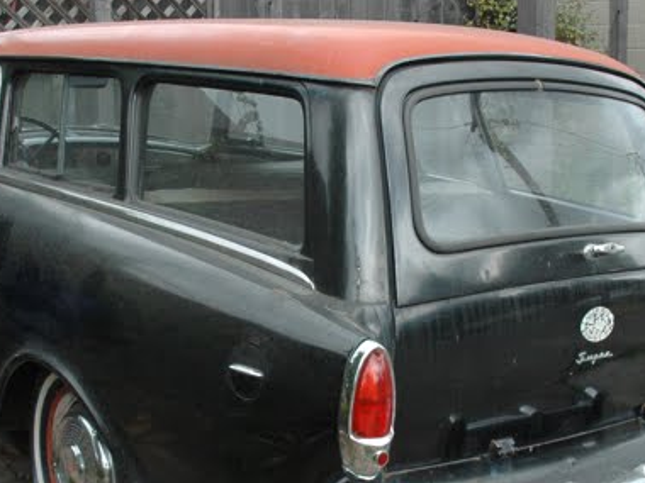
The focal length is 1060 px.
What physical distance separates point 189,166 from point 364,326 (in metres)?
0.91

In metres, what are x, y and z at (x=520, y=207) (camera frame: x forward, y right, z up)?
(2.93, 0.53, 0.09)

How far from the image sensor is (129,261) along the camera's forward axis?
9.74ft

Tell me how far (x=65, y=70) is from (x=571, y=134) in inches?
68.0

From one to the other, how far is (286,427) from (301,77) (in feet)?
3.00

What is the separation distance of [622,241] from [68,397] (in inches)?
68.1

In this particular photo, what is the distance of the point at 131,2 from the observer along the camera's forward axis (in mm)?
7448

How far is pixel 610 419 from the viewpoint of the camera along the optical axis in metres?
2.99

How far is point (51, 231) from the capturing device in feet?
10.9

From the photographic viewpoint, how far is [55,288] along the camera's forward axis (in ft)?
10.5

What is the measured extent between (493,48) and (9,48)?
2.02 metres

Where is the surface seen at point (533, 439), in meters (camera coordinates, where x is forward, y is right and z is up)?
(2.81, 0.56, -0.53)

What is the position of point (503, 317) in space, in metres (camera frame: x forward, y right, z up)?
(2.70, 0.46, -0.19)

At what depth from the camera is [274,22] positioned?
10.3ft

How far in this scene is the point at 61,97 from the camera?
12.2 ft

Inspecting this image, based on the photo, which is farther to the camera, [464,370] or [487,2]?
[487,2]

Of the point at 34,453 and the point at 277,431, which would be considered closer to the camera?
the point at 277,431

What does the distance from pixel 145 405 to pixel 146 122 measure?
3.04 ft

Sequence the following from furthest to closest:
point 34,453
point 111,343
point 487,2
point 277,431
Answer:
point 487,2
point 34,453
point 111,343
point 277,431

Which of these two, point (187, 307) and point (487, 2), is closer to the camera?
point (187, 307)

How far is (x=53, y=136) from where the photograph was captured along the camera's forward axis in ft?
12.3

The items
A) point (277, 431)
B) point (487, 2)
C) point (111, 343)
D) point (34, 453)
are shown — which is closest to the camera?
point (277, 431)

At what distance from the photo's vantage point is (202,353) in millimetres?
2636
